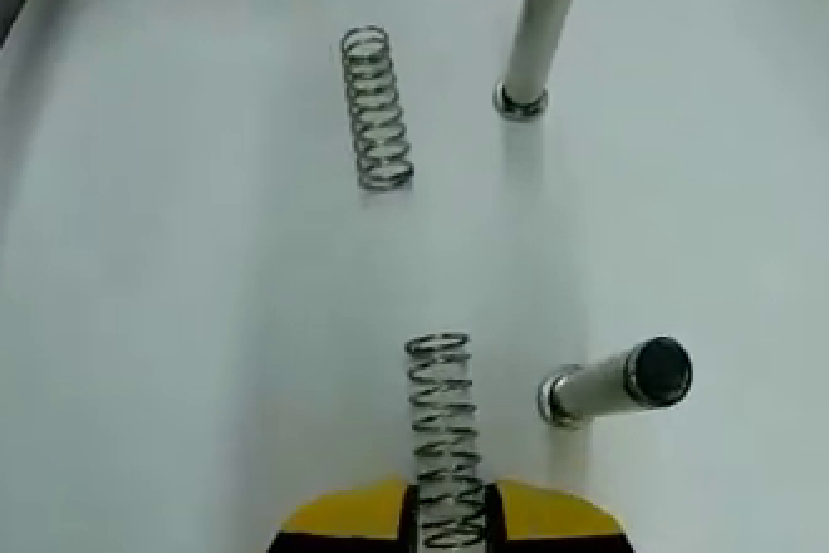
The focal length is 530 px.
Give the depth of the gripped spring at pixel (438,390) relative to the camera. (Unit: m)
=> around 0.129 meters
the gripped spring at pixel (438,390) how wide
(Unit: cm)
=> around 1.5 centimeters
